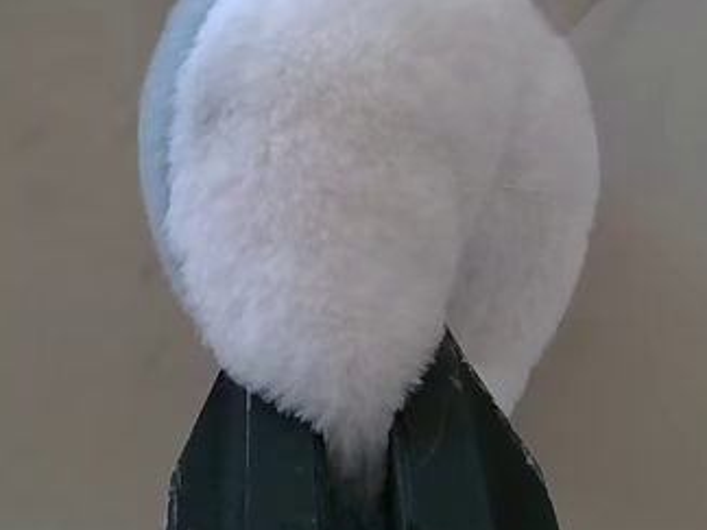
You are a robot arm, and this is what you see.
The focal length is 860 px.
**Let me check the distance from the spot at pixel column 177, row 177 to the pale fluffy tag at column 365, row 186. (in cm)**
2.4 cm

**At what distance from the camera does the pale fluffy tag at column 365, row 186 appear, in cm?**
I'd estimate 10.1 cm.

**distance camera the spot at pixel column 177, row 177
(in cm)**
About 10.7 cm.

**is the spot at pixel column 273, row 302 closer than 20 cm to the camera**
Yes.

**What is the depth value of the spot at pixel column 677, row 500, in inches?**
About 5.1 in from the camera.

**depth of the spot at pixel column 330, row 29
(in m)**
I'd say 0.102 m.

